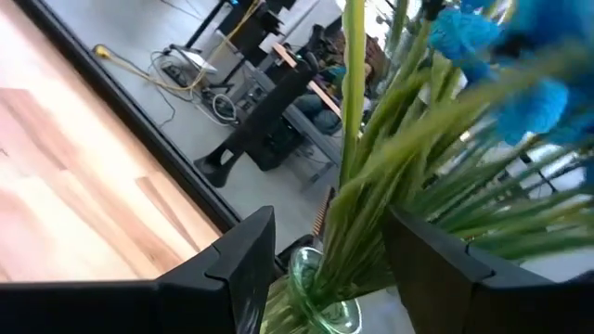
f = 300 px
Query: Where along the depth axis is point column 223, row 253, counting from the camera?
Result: It's 0.068 m away.
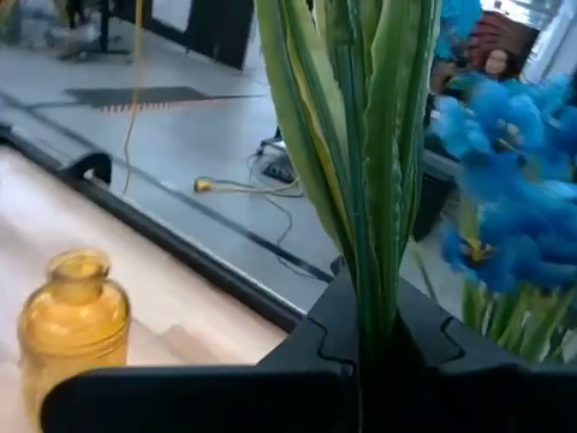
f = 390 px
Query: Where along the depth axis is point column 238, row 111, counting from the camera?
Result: It's 4.170 m away.
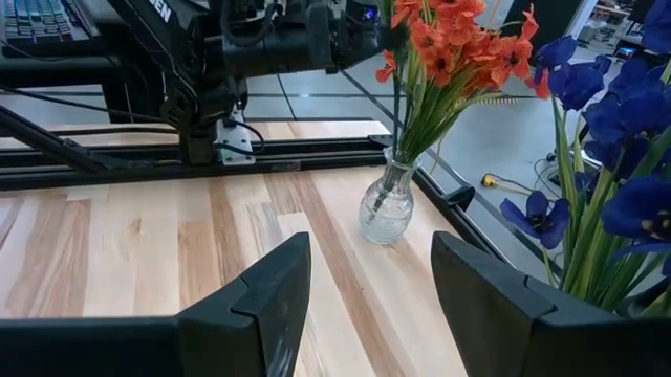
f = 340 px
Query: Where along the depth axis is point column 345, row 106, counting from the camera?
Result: It's 3.029 m away.
